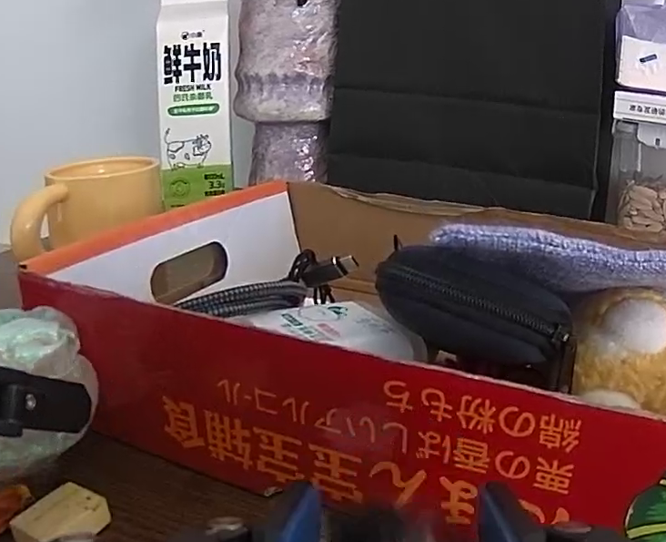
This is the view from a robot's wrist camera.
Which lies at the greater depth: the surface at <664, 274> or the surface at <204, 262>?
surface at <204, 262>
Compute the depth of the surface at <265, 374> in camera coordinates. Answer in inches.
8.6
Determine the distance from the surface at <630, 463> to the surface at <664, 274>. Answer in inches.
2.5
